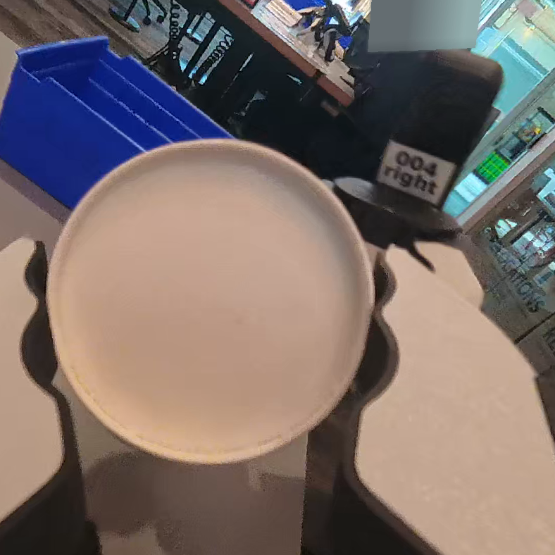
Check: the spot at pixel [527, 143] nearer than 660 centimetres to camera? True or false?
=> true
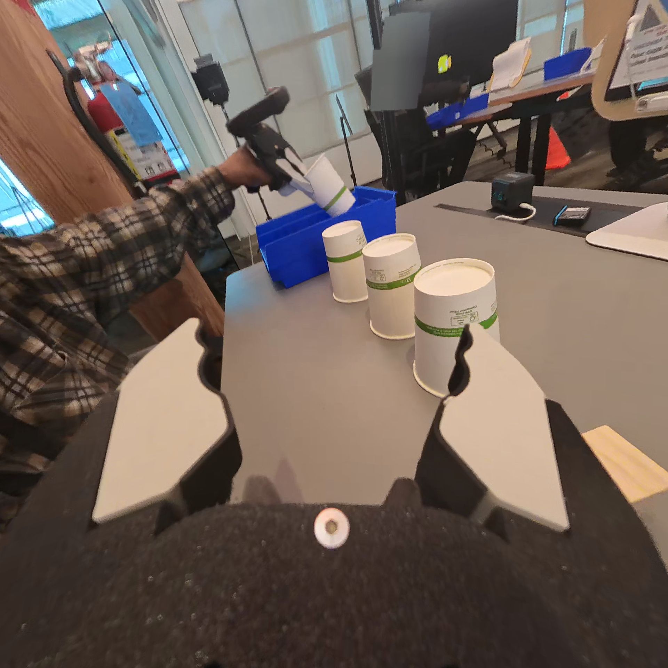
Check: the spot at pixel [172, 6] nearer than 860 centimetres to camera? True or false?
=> true
